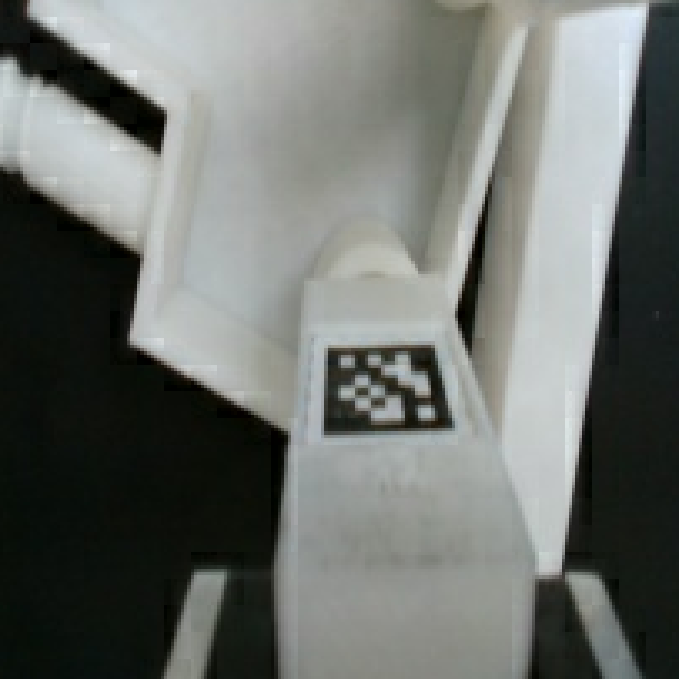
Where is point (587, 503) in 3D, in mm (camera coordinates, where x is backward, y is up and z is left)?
(-167, -29, -79)

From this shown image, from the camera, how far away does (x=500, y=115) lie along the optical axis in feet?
0.406

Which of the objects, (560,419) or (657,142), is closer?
(560,419)

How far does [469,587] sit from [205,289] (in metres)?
0.107

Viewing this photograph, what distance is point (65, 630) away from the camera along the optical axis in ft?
0.538

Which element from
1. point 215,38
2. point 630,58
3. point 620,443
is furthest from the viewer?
point 620,443

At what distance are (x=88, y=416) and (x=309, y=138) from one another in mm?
78

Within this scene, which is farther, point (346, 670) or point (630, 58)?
point (630, 58)

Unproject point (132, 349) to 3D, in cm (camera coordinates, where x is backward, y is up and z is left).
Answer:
(-15.3, -0.2, 5.9)

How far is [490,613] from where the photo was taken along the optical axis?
63mm

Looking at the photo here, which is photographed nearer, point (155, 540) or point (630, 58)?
point (630, 58)

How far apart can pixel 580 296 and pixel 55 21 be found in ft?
0.417

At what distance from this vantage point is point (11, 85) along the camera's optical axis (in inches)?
5.07

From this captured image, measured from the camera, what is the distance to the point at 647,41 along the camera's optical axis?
0.484ft

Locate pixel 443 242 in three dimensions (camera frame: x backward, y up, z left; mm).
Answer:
(-138, 14, -27)

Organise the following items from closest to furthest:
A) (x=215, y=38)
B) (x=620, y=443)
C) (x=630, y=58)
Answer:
(x=630, y=58) → (x=215, y=38) → (x=620, y=443)

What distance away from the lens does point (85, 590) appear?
162mm

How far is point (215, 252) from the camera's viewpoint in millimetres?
151

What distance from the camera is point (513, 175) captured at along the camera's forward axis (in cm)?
13.4

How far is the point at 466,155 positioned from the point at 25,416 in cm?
13.0

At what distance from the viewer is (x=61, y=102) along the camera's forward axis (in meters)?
0.130

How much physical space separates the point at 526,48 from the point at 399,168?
0.124ft
